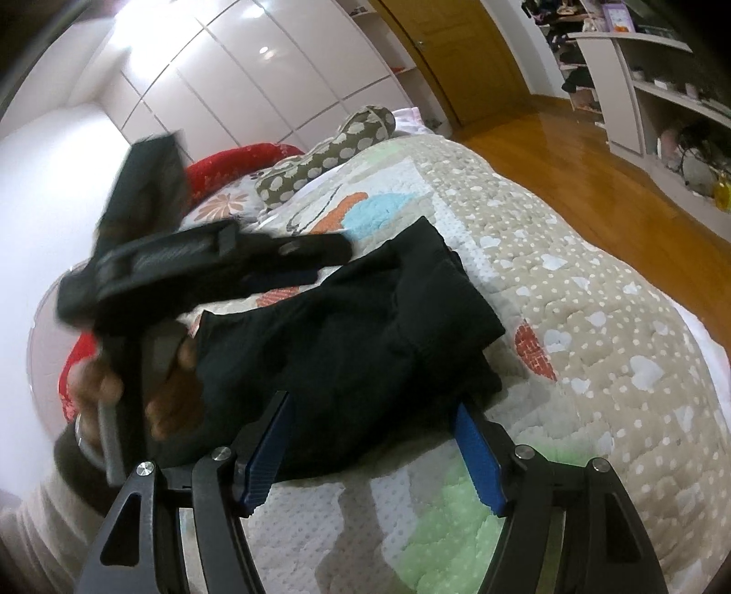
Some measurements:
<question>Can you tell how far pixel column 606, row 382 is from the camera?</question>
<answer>About 7.9 centimetres.</answer>
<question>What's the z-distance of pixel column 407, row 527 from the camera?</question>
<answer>About 9.0 centimetres.</answer>
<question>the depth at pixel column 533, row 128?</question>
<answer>About 152.5 centimetres.</answer>
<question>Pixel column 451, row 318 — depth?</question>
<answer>About 11.0 centimetres.</answer>
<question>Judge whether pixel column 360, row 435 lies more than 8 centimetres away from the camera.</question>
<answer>Yes.</answer>
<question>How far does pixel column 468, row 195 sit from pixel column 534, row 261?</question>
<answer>About 11.6 centimetres.</answer>
